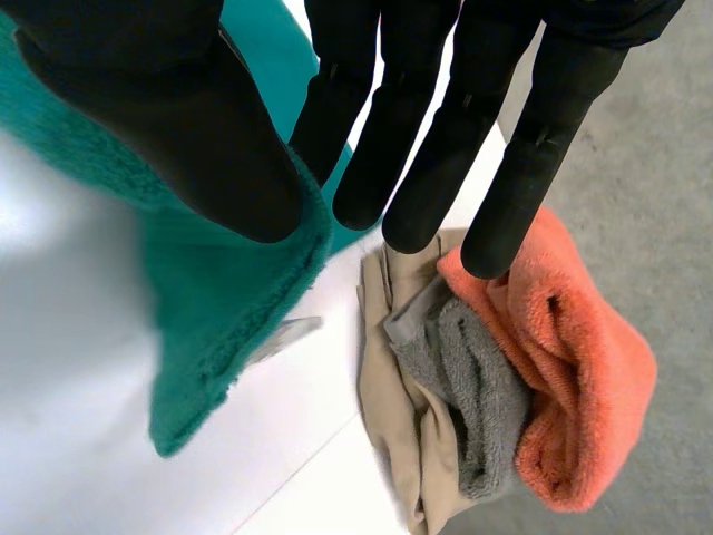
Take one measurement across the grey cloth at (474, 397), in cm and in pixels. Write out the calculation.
True size ≈ 15.0 cm
Opposite edges: (423, 290), (514, 482)
Size in the image = √((514 - 423)² + (482 - 290)²) = 212 px
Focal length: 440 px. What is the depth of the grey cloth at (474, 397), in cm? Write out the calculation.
Distance = focal length · true size / size in the image = 440 · 15.0 / 212 = 31.1 cm
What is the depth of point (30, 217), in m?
0.23
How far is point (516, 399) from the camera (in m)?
0.30
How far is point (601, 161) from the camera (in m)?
0.59
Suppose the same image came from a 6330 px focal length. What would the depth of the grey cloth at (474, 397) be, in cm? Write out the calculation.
Distance = focal length · true size / size in the image = 6330 · 15.0 / 212 = 447.9 cm
